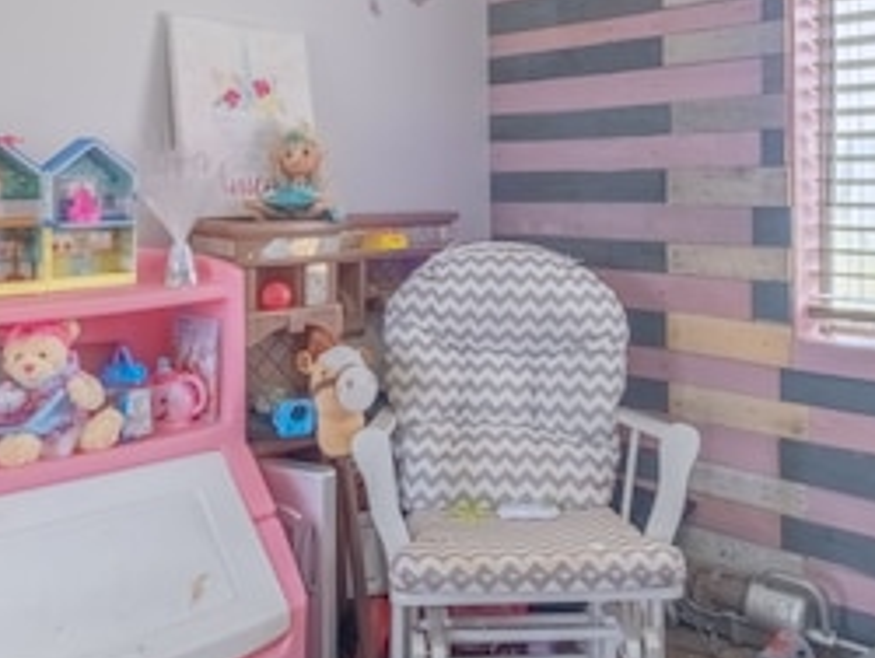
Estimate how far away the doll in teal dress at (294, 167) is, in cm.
258.4
